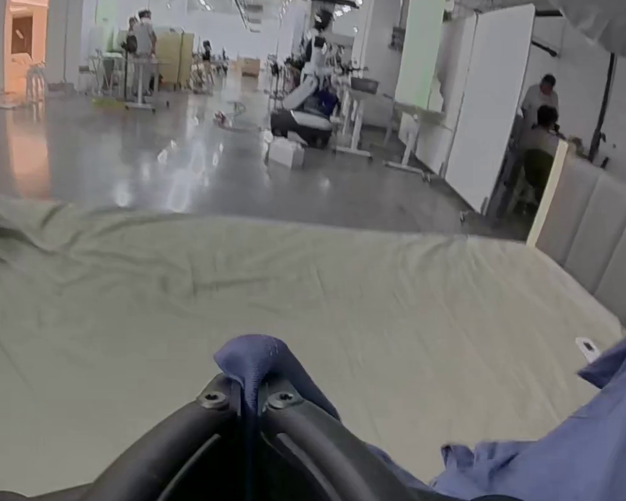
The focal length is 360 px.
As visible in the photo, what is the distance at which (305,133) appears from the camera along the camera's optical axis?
3806mm

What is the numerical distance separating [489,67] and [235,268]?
3098 millimetres

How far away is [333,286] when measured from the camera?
740 mm

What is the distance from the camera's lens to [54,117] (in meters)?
3.55

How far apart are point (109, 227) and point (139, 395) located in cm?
49.1

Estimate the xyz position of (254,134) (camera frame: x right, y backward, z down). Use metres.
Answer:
(-0.672, -4.039, -1.376)

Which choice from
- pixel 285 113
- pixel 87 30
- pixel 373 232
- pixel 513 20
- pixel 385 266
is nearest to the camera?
pixel 385 266

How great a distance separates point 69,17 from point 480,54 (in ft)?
21.34

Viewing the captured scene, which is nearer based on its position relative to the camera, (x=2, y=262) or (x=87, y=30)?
(x=2, y=262)

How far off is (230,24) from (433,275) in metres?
6.50

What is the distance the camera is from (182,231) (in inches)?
31.67

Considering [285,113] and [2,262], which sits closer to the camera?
[2,262]

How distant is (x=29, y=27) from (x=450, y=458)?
312.40 inches

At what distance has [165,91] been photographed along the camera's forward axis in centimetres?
569.5

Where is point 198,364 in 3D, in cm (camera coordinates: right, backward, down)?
(-16.0, -48.4, 16.9)

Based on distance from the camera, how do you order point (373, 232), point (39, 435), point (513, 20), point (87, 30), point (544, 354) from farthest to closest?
point (87, 30)
point (513, 20)
point (373, 232)
point (544, 354)
point (39, 435)

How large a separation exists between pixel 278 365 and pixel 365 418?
1.378 feet

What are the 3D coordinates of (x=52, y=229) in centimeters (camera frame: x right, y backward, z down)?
(-59.9, -67.2, -3.8)

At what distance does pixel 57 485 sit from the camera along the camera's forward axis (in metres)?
0.26

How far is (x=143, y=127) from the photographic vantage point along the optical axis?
11.991ft

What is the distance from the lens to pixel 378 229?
2292 millimetres

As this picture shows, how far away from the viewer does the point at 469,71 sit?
3.04m

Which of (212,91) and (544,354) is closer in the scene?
(544,354)
